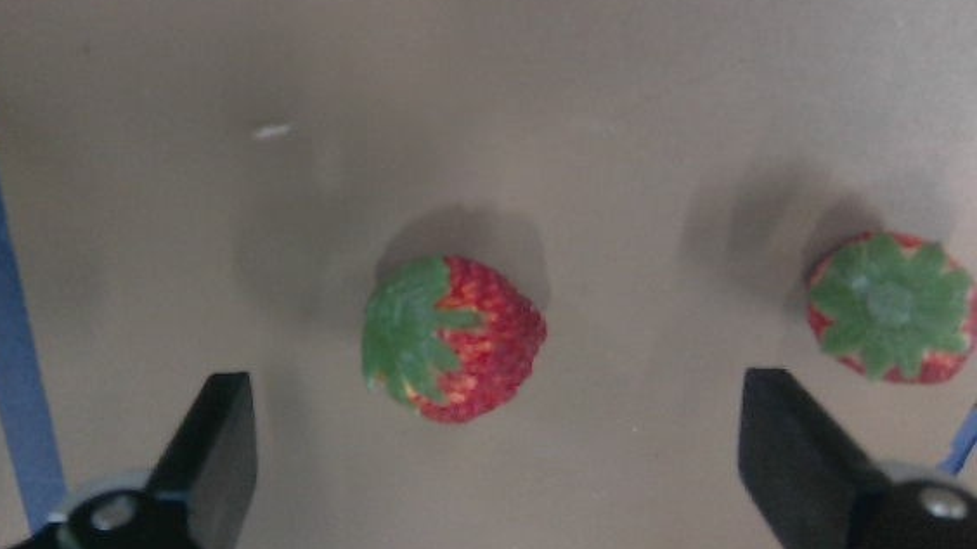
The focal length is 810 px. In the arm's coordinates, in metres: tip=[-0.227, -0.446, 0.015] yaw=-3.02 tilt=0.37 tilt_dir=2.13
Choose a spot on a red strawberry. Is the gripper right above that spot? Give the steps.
Red strawberry: pixel (451, 342)
Spot straight below the gripper: (479, 338)
Gap right in the image ≈ -0.010 m
Gap up in the image ≈ 0.022 m
Image right, in the arm's axes = (cos(yaw), sin(yaw)) = (cos(-3.02), sin(-3.02)) = (-0.993, -0.121)
Image up, in the arm's axes = (-sin(yaw), cos(yaw)) = (0.121, -0.993)
Move = gap right × image right + gap up × image up = -0.010 × (-0.993, -0.121) + 0.022 × (0.121, -0.993) = (0.013, -0.021) m
Target = tip + move = (-0.227, -0.446) + (0.013, -0.021) = (-0.214, -0.467) m
Distance to move = √(0.013² + (-0.021)²) = 0.025 m
Lined up (within 0.02 m)? 0.025 ≥ 0.02, so no
